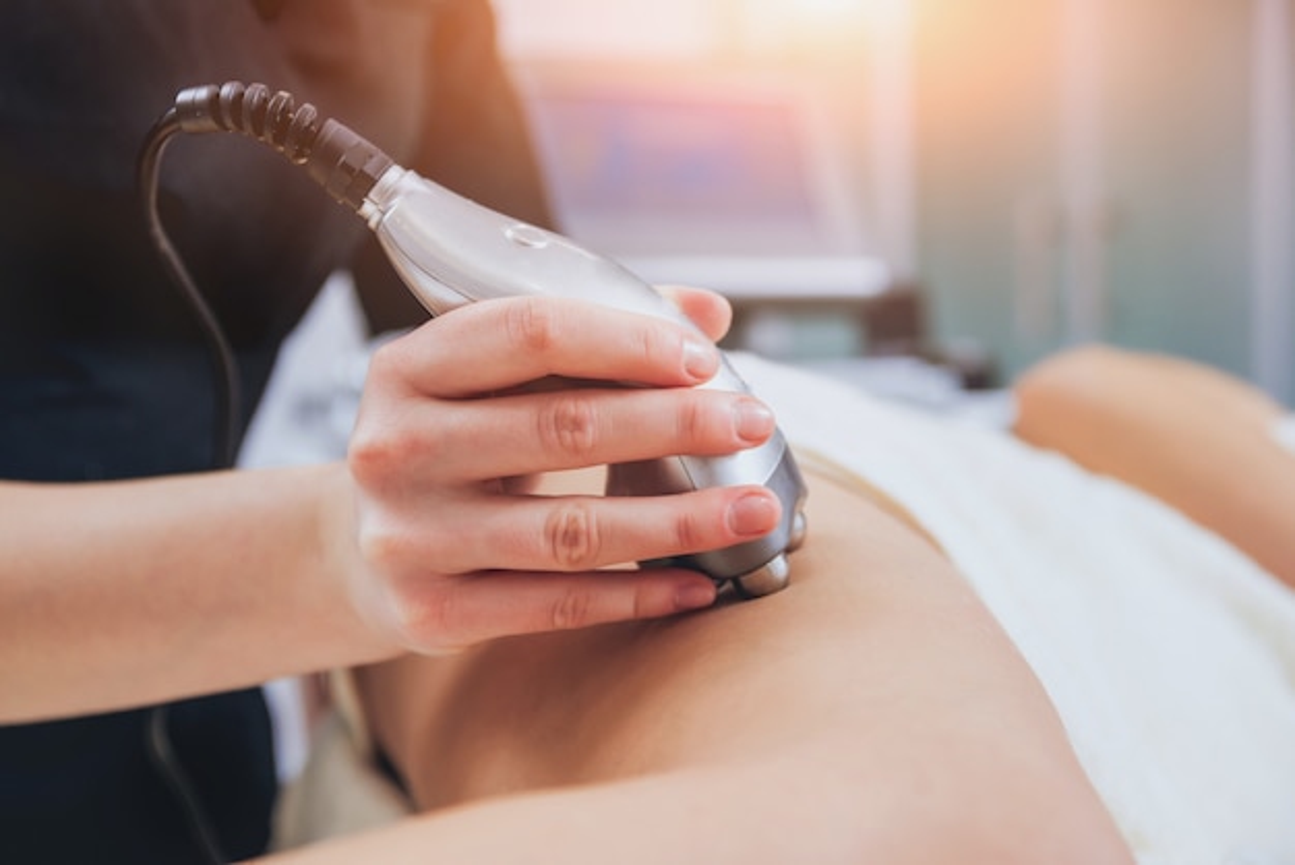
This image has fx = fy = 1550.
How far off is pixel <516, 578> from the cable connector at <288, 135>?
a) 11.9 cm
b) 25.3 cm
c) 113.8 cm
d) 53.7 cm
a
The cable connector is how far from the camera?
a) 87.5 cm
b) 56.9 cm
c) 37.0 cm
c
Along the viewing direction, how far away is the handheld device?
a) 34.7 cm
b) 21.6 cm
a
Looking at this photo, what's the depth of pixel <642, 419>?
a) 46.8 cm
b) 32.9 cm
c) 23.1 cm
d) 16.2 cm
b
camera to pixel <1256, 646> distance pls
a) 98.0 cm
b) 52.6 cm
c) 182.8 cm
b
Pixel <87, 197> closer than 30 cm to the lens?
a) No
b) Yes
a
